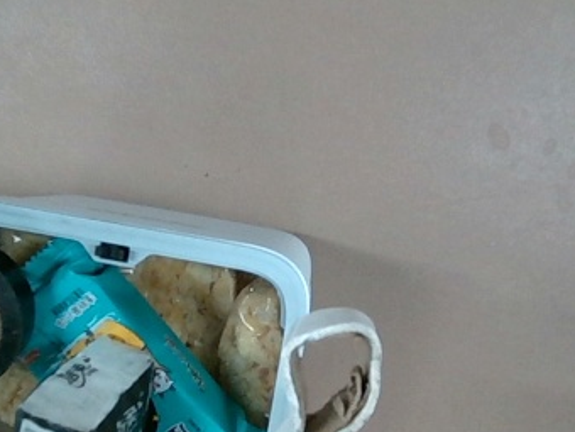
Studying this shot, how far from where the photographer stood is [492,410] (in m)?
0.348

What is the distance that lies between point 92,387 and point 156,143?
17.0cm

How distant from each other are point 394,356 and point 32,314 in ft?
0.636

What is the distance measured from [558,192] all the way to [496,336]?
0.270 feet

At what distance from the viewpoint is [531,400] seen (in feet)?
1.135

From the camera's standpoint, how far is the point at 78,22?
35.2cm

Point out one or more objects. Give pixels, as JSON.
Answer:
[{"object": "rubber band", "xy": [325, 395]}]

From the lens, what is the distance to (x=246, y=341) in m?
0.268

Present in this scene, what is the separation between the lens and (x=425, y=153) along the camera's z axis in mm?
341

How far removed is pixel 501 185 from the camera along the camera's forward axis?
0.339 meters

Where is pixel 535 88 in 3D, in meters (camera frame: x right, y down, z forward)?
(0.126, -0.064, 0.334)

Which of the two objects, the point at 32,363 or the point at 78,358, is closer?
the point at 78,358

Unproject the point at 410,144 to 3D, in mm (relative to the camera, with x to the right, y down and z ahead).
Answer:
(64, -36, 342)

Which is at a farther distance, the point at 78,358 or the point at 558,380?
the point at 558,380

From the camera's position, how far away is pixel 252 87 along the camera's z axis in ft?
1.137

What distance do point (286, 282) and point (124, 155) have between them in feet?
0.536

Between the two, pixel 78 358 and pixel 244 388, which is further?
pixel 244 388

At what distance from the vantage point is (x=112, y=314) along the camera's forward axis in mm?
239
